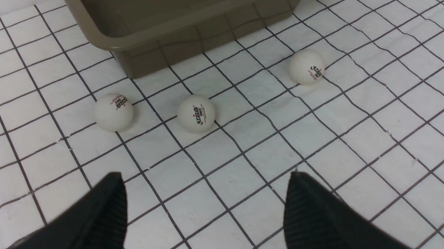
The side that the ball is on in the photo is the left.
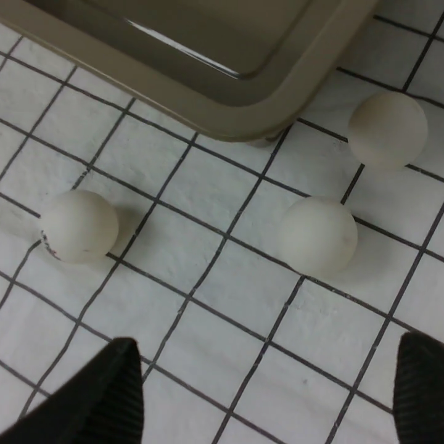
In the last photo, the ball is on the right.
